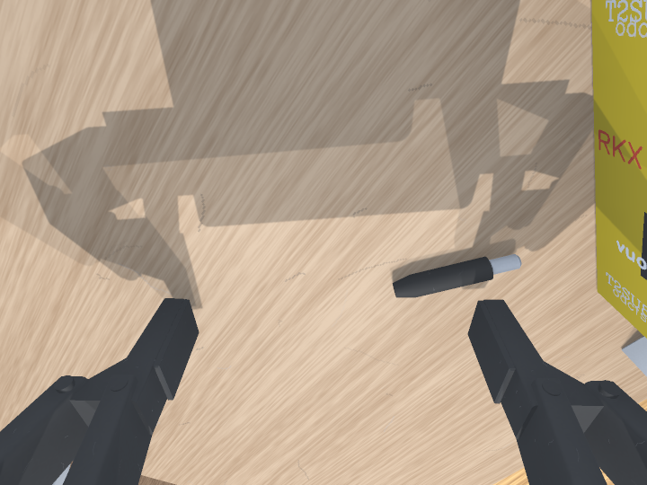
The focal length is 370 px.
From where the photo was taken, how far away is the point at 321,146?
0.11m

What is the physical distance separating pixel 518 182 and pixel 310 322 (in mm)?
92

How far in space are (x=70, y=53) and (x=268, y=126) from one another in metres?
0.05

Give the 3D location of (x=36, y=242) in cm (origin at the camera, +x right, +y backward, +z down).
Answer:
(-9.7, -12.6, 0.0)

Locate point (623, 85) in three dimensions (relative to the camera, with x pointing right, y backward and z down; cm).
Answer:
(7.7, -9.6, -4.1)

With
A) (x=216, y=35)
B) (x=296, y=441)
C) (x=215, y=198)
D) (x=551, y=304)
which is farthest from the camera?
(x=296, y=441)

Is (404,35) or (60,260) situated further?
(60,260)

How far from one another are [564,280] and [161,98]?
0.515 ft

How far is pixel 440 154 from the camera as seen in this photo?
116 millimetres

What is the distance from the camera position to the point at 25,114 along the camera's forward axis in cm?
10.4

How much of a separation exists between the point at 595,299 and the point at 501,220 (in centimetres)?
6.2

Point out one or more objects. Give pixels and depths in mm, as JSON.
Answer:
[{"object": "plug", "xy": [454, 276], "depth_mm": 132}]

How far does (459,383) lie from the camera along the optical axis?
177mm

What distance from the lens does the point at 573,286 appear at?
0.486 feet

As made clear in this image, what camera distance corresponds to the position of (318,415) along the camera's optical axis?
185mm

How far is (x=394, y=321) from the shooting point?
0.15 meters

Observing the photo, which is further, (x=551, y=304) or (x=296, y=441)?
(x=296, y=441)

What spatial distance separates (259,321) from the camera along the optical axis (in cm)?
15.0
